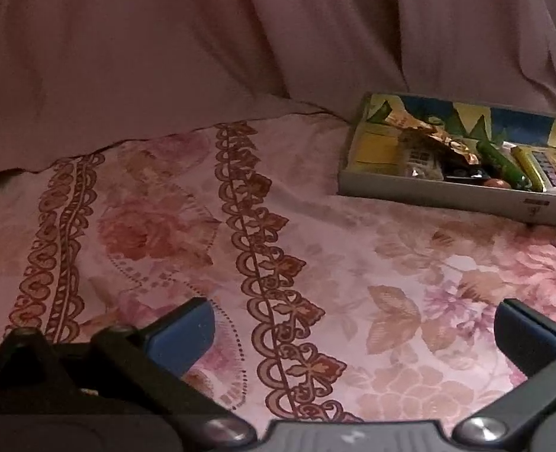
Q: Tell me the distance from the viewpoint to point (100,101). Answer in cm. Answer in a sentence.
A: The image puts point (100,101) at a depth of 52.3 cm.
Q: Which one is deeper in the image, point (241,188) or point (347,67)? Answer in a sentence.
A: Measured from the camera, the farther of point (347,67) and point (241,188) is point (347,67).
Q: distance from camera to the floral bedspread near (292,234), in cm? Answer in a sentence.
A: Relative to the camera, the floral bedspread near (292,234) sits at a depth of 35.8 cm.
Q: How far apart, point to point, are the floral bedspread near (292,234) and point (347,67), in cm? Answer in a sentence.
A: Measured in 3D, the distance from the floral bedspread near (292,234) to point (347,67) is 39.0 cm.
